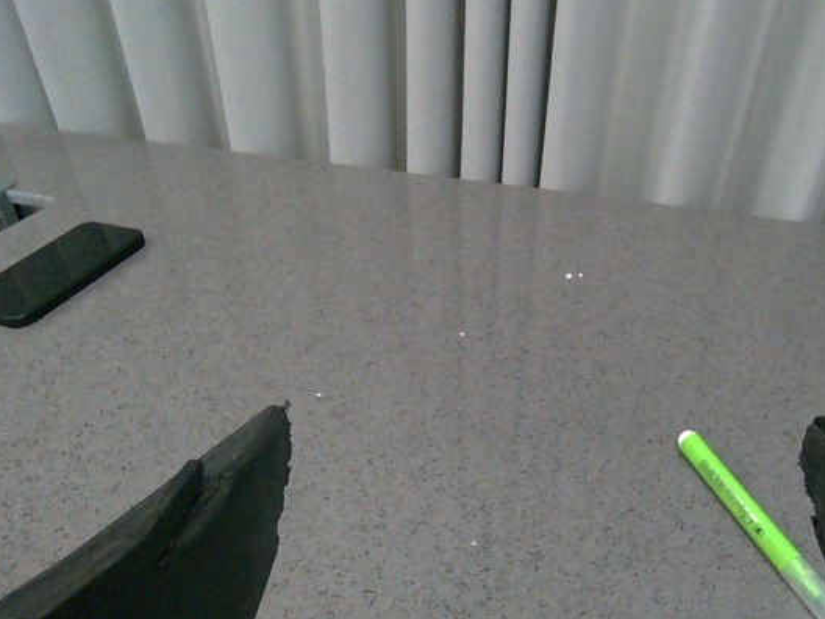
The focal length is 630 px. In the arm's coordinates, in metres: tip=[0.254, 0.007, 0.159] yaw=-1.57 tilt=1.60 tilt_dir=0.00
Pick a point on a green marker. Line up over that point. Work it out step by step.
Green marker: pixel (786, 558)
Going straight down, the gripper lands: below the picture
Error right in the picture ≈ 0.161 m
Error up in the picture ≈ 0.144 m
Picture right, in the arm's axes = (cos(yaw), sin(yaw)) = (cos(-1.57), sin(-1.57)) = (0.001, -1.000)
Picture up, in the arm's axes = (-sin(yaw), cos(yaw)) = (1.000, 0.001)
Move = error right · picture right + error up · picture up = 0.161 · (0.001, -1.000) + 0.144 · (1.000, 0.001) = (0.144, -0.161) m
Target = tip + move = (0.254, 0.007) + (0.144, -0.161) = (0.398, -0.154) m
Distance to move = √(0.144² + (-0.161)²) = 0.216 m
Lined up before the move (within 0.02 m)? 0.216 ≥ 0.02, so no
